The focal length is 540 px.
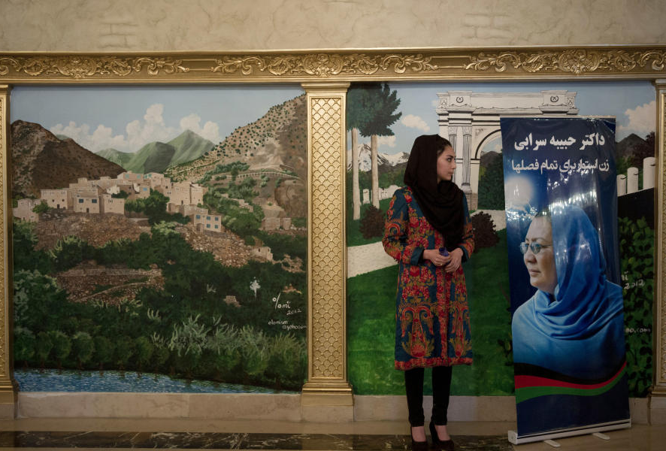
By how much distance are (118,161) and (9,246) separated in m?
0.93

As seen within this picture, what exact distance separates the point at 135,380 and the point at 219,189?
1.40m

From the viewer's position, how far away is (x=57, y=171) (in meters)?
3.69

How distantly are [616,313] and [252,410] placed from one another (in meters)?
2.38

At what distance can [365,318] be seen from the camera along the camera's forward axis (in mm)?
3592

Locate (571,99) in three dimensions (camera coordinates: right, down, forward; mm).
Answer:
(1559, -823, 3511)

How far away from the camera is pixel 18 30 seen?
3602mm

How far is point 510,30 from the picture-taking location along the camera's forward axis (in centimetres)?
348

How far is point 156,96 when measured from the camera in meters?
3.66

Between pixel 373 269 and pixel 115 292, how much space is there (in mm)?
1746

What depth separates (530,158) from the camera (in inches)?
132

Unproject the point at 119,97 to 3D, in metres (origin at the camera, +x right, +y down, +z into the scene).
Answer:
(-1.45, -0.87, 3.67)

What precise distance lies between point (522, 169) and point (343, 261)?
1.27 metres

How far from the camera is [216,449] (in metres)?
3.10

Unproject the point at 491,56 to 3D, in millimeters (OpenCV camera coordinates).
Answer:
(1026, -1094, 3484)

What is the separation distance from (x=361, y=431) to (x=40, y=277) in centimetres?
237

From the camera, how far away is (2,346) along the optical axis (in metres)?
3.65

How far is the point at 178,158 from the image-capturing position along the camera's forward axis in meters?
3.65
